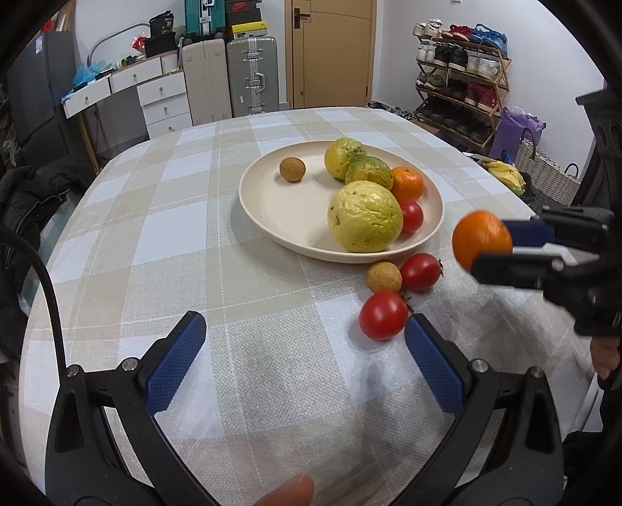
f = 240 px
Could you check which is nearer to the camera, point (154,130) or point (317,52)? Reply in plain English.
Should be point (154,130).

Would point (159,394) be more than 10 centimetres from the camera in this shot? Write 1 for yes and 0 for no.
0

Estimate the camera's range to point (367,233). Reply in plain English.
About 18.1 centimetres from the camera.

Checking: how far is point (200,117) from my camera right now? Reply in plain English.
212.5 centimetres or so.

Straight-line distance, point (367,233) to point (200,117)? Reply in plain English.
Around 264.3 centimetres, point to point.

